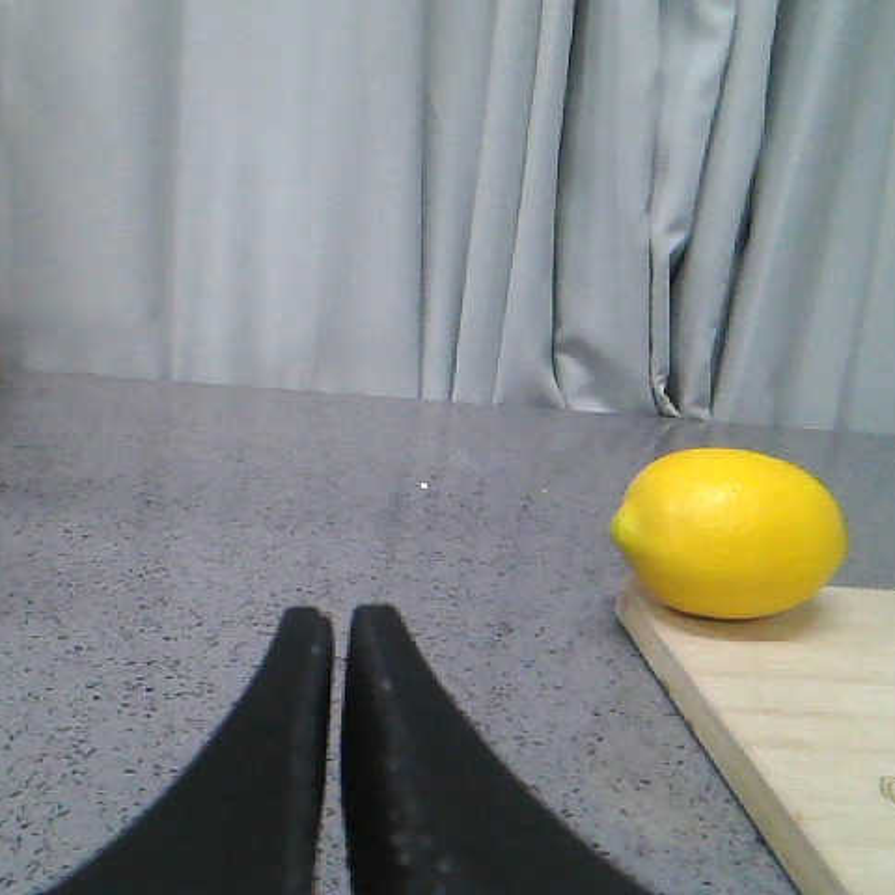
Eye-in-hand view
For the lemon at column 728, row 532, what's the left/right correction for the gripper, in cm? right 13.9 centimetres
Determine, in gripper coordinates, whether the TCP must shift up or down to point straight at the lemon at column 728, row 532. down
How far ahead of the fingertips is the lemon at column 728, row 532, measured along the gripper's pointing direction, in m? roughly 0.192 metres
